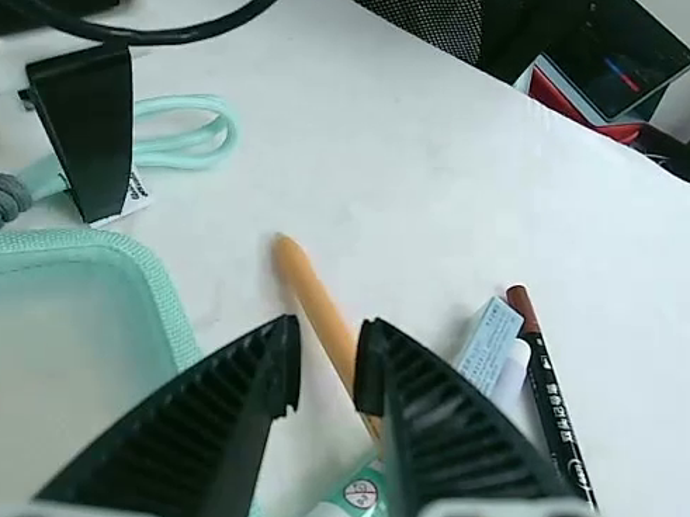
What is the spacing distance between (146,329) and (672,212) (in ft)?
1.093

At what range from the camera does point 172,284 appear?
209 mm

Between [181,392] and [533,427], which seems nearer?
[181,392]

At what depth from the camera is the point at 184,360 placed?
0.638 feet

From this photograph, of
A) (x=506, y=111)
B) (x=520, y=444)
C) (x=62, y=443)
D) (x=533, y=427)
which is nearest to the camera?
(x=520, y=444)

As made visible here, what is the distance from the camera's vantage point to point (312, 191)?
0.267 meters

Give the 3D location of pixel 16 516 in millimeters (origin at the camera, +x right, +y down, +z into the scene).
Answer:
(-38, 30, 75)

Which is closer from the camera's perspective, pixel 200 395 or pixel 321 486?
pixel 200 395

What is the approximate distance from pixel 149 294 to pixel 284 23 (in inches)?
7.32

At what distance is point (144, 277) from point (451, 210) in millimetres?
153

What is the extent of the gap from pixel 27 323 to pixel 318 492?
0.102 m

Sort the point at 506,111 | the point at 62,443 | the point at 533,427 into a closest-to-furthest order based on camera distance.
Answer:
1. the point at 62,443
2. the point at 533,427
3. the point at 506,111

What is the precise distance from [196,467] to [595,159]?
14.15 inches

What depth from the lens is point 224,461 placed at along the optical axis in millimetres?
93

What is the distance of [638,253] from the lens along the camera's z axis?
1.162 ft

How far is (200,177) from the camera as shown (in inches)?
9.60

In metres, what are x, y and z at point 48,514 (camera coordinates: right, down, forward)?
(-0.035, 0.030, 0.075)

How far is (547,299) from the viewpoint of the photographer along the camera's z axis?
29.6 centimetres

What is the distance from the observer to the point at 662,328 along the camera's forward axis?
326 mm

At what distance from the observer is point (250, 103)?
0.280 meters

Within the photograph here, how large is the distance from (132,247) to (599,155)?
0.302 metres

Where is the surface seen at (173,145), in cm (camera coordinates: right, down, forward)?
(-6.7, -4.4, 24.4)

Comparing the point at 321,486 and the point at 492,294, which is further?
the point at 492,294
